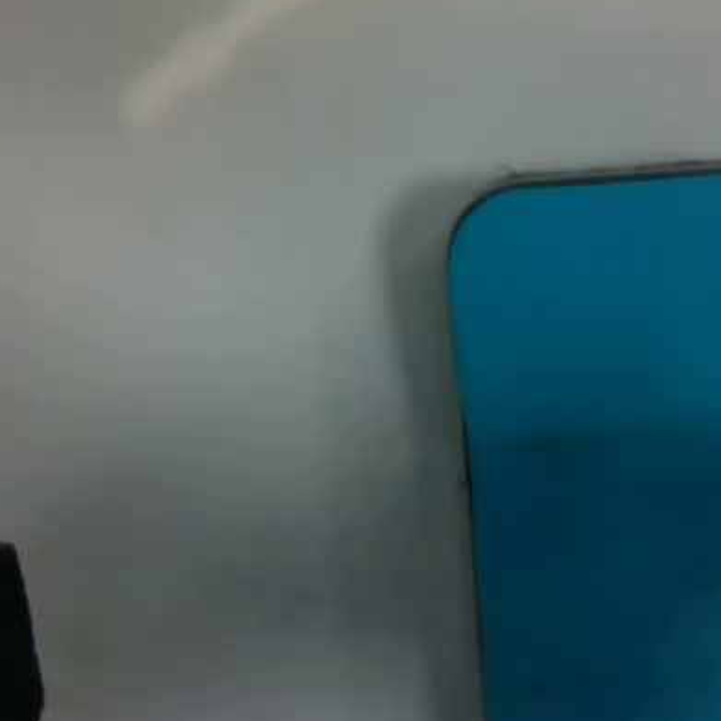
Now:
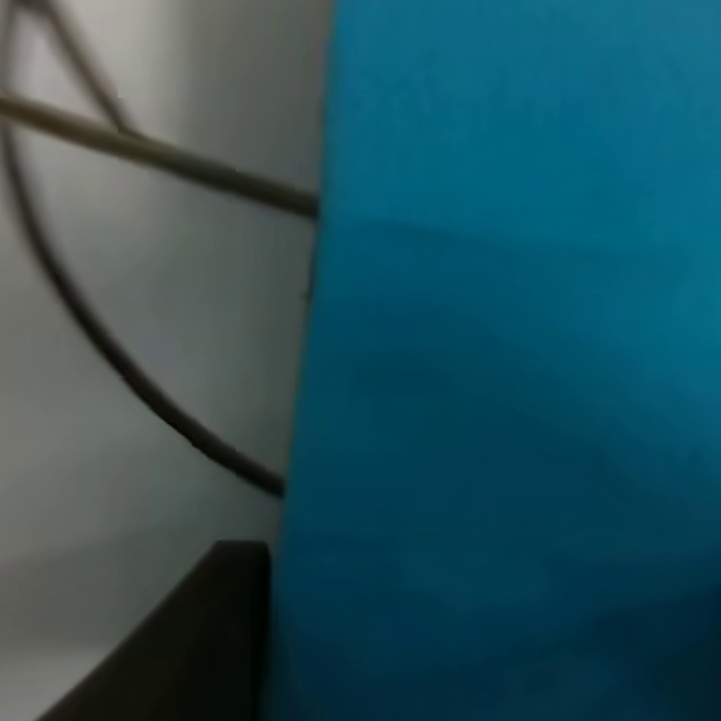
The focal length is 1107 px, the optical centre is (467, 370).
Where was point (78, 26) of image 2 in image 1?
out of view
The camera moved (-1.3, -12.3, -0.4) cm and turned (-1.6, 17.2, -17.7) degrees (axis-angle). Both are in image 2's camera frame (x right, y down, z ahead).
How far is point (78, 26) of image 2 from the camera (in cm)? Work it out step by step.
Same point in image 1: out of view, so can't triangulate
Depth by eye ~ 11.1 cm
